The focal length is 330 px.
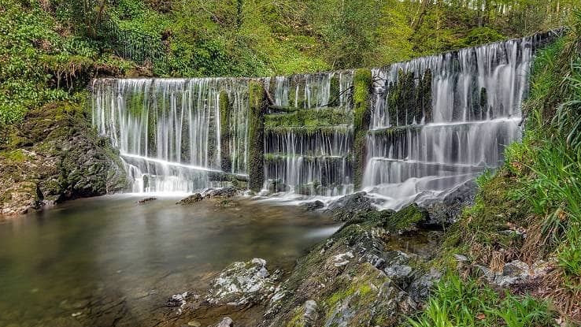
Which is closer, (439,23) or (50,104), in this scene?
(50,104)

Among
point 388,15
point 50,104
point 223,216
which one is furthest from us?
point 388,15

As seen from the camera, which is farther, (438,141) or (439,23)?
(439,23)

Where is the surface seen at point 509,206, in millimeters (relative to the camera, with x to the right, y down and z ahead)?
(2255, 437, 3370)

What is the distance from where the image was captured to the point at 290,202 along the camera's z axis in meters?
9.79

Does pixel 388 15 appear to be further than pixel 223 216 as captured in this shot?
Yes

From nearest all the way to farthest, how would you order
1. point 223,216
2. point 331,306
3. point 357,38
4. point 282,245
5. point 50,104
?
point 331,306
point 282,245
point 223,216
point 50,104
point 357,38

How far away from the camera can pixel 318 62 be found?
20423mm

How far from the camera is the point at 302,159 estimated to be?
1091cm

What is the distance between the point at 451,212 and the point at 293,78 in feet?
25.5

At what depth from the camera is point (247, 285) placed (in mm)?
4323

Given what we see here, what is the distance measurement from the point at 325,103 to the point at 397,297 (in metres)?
9.24

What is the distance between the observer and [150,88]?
42.1 ft

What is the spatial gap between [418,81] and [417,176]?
9.56 ft

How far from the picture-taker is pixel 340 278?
10.7 ft

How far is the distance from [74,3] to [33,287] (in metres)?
14.3

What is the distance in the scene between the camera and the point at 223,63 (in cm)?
1825

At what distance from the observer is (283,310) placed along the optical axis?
11.3 feet

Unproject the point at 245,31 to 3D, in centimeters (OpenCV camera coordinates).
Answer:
(-273, -795, 2005)

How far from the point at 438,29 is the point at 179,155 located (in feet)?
61.9

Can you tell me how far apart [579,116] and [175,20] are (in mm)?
19755

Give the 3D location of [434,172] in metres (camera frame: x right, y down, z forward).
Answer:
(3.77, 0.23, 8.63)

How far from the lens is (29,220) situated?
8593 mm
